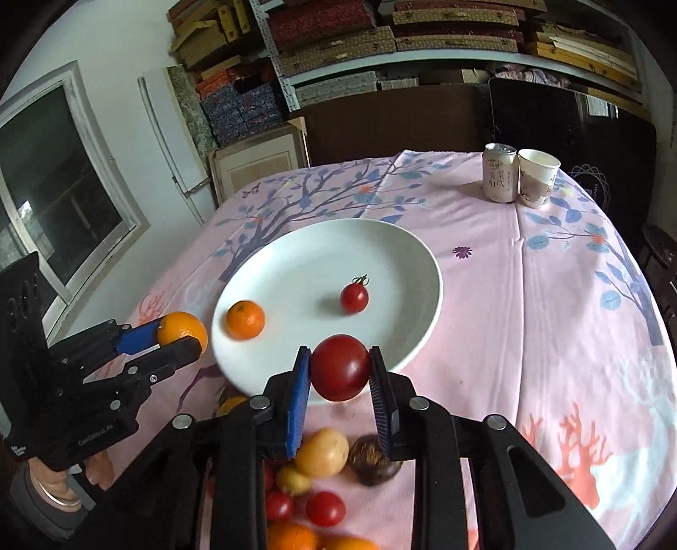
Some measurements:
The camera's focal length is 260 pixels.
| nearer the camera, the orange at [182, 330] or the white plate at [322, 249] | The orange. |
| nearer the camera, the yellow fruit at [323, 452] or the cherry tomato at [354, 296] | The yellow fruit. |
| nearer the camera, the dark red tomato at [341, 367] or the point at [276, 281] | The dark red tomato at [341, 367]. |
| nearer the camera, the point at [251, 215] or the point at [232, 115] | The point at [251, 215]. |
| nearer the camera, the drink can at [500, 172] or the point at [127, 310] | The drink can at [500, 172]. |
